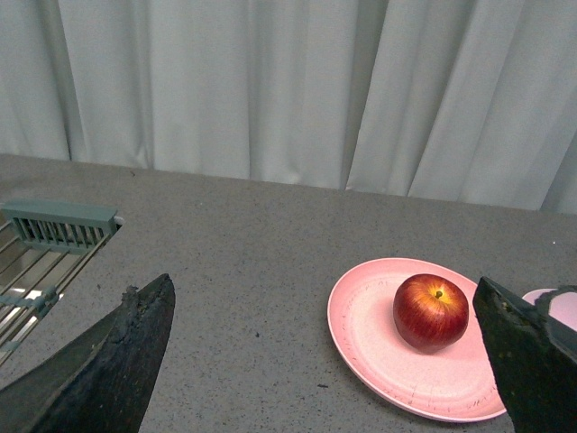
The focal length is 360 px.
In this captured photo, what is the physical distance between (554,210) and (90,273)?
857 mm

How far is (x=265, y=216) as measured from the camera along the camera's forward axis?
64.6cm

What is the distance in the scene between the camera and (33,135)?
76.6 cm

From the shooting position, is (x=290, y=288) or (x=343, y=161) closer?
(x=290, y=288)

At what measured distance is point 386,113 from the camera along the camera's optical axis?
25.27 inches

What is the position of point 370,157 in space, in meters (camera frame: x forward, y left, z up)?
(0.696, -0.161, 0.124)

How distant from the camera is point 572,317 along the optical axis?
0.456m

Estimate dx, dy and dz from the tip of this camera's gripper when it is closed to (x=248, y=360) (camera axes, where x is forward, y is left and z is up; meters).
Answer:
(0.297, 0.054, -0.135)

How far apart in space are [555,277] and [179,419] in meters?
0.567

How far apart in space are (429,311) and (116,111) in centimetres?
67.2

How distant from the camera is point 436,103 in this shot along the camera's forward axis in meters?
0.636

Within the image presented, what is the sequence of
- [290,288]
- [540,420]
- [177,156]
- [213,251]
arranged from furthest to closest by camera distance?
[177,156]
[213,251]
[290,288]
[540,420]

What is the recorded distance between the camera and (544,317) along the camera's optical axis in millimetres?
80

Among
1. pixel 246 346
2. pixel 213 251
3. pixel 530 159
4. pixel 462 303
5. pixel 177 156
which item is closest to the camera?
pixel 462 303

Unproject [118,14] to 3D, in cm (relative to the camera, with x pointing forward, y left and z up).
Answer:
(61.8, 29.4, 35.9)

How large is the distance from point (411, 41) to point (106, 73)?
547mm

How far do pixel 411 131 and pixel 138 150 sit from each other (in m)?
0.563

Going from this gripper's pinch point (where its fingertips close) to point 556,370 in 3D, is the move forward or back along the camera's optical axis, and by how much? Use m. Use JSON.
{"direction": "back", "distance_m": 0.030}

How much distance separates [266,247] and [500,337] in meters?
0.492

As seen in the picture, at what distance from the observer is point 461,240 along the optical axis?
0.618 m

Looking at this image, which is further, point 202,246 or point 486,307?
point 202,246

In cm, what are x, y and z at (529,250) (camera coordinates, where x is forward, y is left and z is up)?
(60.6, -41.1, -4.8)

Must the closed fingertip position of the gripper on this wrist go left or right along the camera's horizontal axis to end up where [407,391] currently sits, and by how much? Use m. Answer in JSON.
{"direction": "right", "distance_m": 0.114}

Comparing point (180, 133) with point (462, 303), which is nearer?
point (462, 303)

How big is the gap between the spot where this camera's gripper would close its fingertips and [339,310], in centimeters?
36.2

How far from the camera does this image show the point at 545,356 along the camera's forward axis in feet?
0.242

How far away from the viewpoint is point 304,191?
2.386ft
